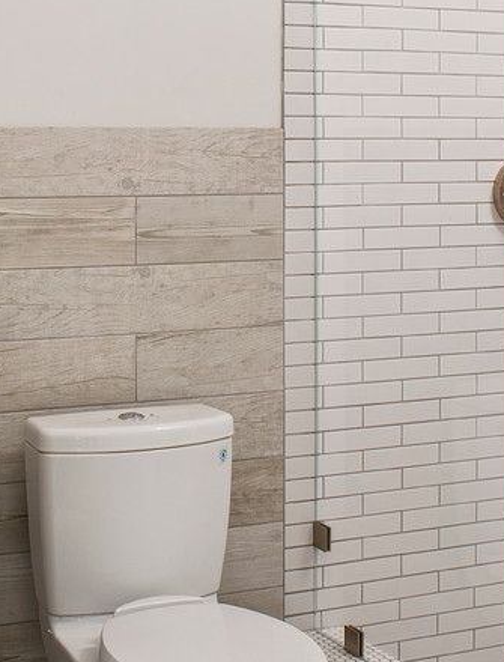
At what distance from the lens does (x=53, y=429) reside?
89.0 inches

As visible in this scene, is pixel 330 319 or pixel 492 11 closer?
pixel 492 11

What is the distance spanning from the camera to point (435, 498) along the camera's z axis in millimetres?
2404

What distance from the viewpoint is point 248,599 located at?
2733 millimetres

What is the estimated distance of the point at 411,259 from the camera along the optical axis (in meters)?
2.46

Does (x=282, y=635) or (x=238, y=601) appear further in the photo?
(x=238, y=601)

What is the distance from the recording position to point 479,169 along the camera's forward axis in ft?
7.70

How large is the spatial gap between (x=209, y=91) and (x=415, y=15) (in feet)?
1.58

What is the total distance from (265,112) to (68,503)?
979mm

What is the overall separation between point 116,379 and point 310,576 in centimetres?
65

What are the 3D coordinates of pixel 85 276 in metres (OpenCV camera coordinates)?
(-0.35, -0.11, 2.51)

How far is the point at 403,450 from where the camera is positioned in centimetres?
249

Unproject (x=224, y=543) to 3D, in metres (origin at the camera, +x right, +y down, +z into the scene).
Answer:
(-0.06, 0.43, 2.46)

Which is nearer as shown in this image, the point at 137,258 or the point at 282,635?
the point at 282,635

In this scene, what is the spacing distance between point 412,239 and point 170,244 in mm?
509

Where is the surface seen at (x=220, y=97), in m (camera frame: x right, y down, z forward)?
(-0.07, -0.51, 2.63)

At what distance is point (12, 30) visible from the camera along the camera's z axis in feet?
7.88

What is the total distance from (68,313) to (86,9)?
63 centimetres

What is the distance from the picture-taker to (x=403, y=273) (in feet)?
8.10

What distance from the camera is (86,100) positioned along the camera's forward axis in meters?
2.49

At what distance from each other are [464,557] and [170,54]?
1179mm
